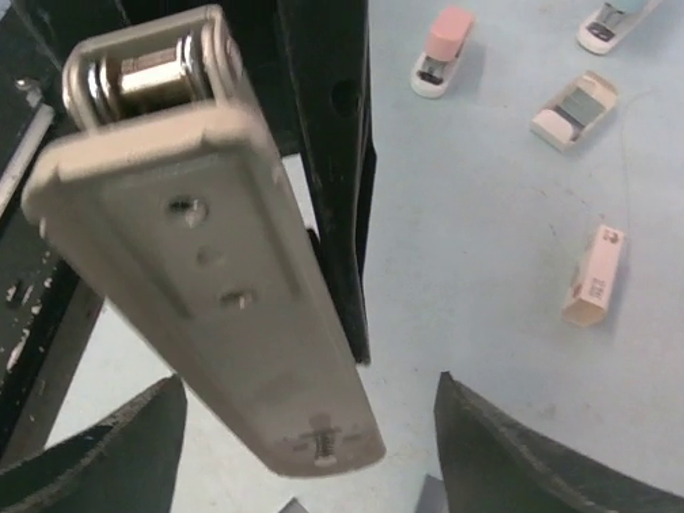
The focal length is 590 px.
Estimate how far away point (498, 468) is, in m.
0.093
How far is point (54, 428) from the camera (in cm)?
31.6
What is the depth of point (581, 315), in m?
0.346
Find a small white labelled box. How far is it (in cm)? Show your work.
Position in the image: (595, 277)
Edges: (579, 327), (610, 228)
Apparent size = √((610 - 579)² + (327 - 228)²) = 104 px
Physical size ≈ 6.1 cm
Distance from the camera = focal length × physical size / apparent size = 590 × 6.1 / 104 = 34.6 cm
